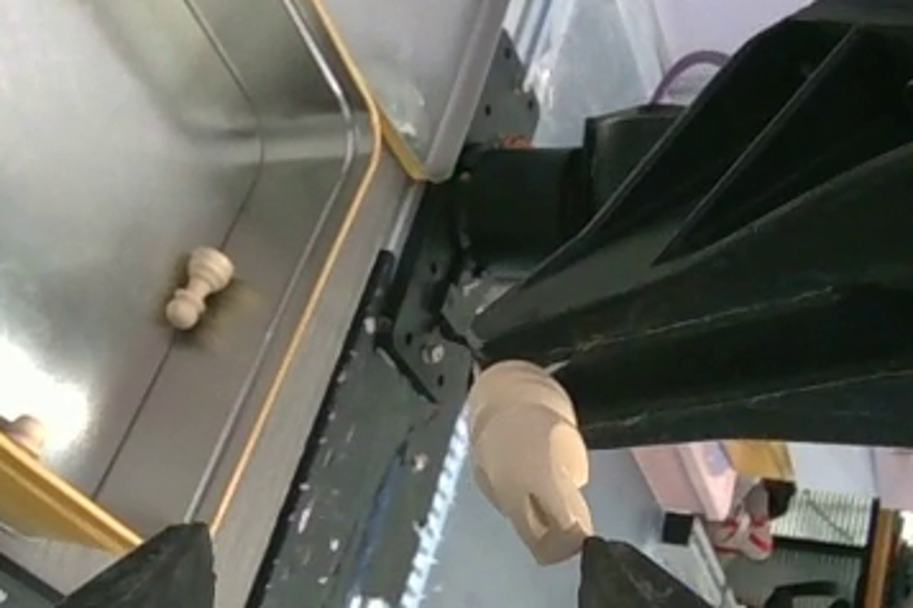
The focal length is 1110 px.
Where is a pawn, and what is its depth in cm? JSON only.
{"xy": [208, 266], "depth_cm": 38.1}
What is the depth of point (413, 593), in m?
0.56
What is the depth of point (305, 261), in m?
0.39
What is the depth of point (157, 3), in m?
0.37
